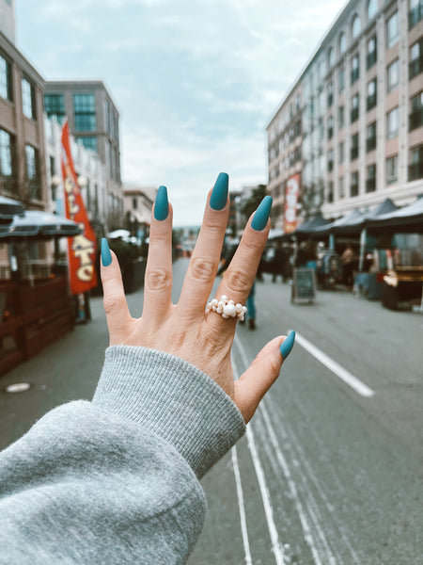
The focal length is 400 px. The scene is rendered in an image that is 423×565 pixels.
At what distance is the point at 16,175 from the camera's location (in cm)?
1673

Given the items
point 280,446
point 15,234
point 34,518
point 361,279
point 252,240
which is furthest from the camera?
point 361,279

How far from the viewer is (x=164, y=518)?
75cm

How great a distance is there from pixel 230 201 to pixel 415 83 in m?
27.8

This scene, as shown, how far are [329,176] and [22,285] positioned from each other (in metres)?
34.1

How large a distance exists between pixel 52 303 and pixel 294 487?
6.86 metres

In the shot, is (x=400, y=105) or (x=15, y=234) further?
(x=400, y=105)

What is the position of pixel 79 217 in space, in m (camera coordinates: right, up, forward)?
(-3.15, 1.53, 9.64)

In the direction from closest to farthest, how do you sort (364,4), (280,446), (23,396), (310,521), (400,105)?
(310,521) < (280,446) < (23,396) < (364,4) < (400,105)

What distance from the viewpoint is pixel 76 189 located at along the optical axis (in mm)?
9586

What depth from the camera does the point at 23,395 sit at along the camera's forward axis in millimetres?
4957

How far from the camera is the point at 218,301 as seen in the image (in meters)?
1.06

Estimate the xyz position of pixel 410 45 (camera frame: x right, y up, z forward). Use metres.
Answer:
(11.60, 13.79, 23.61)

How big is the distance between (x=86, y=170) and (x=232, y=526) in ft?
122

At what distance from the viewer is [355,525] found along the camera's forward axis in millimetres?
2389

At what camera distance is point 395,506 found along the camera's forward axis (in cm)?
255

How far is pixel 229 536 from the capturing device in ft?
7.70

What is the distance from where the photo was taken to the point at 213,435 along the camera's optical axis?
917 millimetres

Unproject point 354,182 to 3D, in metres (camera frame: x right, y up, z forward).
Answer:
(11.52, 8.05, 32.53)

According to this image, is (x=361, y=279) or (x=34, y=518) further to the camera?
(x=361, y=279)

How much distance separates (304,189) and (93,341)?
32490 millimetres

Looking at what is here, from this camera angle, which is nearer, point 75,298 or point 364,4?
point 75,298

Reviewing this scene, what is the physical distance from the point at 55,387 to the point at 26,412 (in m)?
0.85
